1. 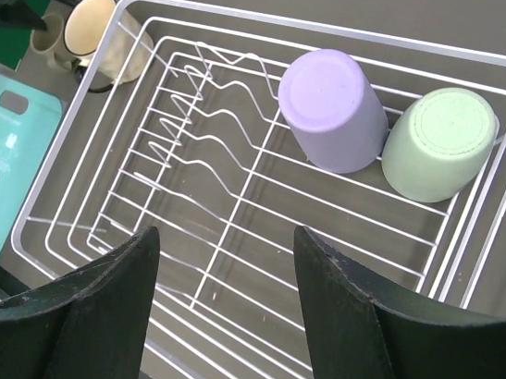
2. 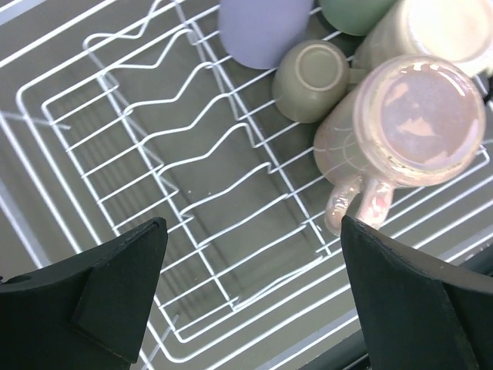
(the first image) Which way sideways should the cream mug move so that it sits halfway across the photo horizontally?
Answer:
right
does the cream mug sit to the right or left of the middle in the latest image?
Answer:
right
